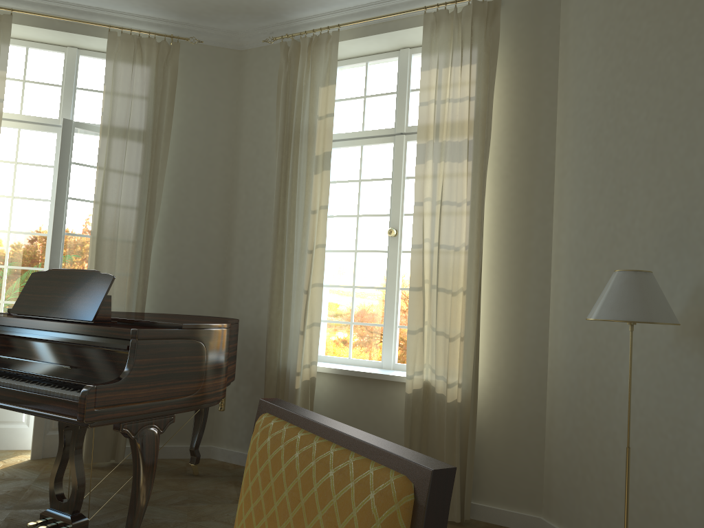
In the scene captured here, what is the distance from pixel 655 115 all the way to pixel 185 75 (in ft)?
12.2

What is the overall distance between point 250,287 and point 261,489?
3834mm

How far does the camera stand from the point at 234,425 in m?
4.98

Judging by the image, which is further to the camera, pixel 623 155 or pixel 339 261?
pixel 339 261

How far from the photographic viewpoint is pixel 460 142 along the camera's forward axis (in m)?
4.02

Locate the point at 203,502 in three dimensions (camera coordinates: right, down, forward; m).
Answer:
(-0.97, 1.55, 3.96)

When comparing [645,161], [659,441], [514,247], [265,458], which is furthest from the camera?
[514,247]

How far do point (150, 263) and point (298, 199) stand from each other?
1.28 metres

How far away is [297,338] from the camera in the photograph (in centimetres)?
445

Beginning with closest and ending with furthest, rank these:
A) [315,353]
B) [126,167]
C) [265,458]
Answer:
1. [265,458]
2. [315,353]
3. [126,167]

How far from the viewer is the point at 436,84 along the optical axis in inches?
165

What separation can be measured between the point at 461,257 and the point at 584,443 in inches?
52.4

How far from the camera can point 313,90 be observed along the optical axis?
15.3ft

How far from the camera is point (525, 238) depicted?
3.96 m

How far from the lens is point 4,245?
5.02 meters

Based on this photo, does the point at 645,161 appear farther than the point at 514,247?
No

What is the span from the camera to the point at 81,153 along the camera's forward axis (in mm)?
4999

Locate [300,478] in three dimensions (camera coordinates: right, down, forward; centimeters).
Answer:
(-10, 40, 114)

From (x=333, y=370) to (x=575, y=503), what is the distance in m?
1.84

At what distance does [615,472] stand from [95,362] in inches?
106

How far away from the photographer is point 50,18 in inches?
193

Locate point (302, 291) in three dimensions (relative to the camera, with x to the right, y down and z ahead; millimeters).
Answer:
(-368, 206, 4500)

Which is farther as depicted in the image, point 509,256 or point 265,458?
point 509,256
